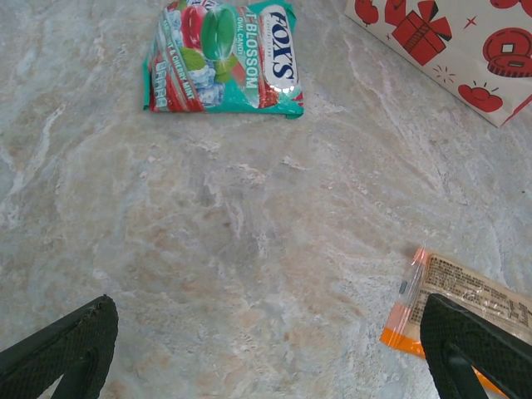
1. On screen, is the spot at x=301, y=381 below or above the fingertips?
The spot at x=301, y=381 appears below the fingertips in the photo.
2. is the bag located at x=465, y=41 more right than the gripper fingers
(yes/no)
Yes
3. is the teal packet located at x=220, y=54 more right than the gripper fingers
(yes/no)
No
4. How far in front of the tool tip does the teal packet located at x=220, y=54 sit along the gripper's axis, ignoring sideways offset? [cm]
24.7 cm in the pointing direction.
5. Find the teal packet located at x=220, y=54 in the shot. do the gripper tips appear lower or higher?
The gripper tips are lower in the shot.
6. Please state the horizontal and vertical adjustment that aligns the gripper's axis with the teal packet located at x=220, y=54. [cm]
You'd move 4.2 cm left and 5.6 cm up.
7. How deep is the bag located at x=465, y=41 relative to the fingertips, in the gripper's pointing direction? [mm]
Close to 241 mm.
